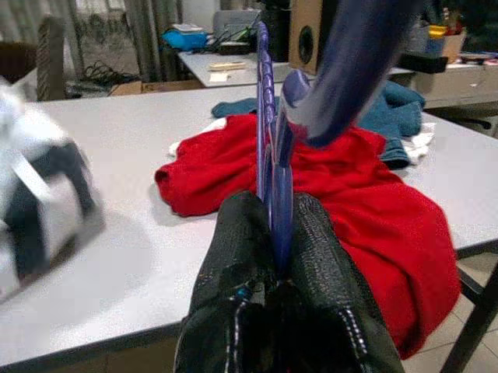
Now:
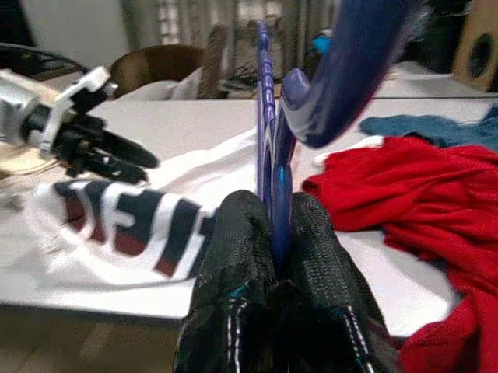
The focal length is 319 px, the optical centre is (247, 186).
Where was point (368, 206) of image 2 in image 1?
[219, 184]
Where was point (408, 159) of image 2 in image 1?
[250, 135]
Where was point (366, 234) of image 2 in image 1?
hidden
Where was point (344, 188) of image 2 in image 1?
[195, 171]
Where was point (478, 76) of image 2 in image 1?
[306, 63]
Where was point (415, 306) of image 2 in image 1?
hidden
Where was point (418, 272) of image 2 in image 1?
hidden
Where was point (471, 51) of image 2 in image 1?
[299, 42]
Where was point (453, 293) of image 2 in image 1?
hidden
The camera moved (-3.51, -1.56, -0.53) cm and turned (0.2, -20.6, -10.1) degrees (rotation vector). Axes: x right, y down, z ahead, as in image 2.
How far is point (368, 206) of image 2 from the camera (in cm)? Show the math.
Match in image 1: (219, 184)
Lens distortion: small
With the camera's turn undone = (219, 184) rotated by (-0.2, 20.6, 10.1) degrees = (336, 190)
Disparity in x = 336 − 368 = -32 px
Pixels from centre = 336 − 247 = 89 px
Depth = (focal length × move right − pixels from centre × move ahead) / disparity = (319 × (-3.51) − 89 × (-0.53)) / (-32) = (-1119.69 − (-47.17)) / (-32) = -1072.52 / (-32) = 33.5 cm
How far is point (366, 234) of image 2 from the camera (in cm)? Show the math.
Match in image 1: hidden, so can't triangulate
Estimated depth ≈ 33.6 cm
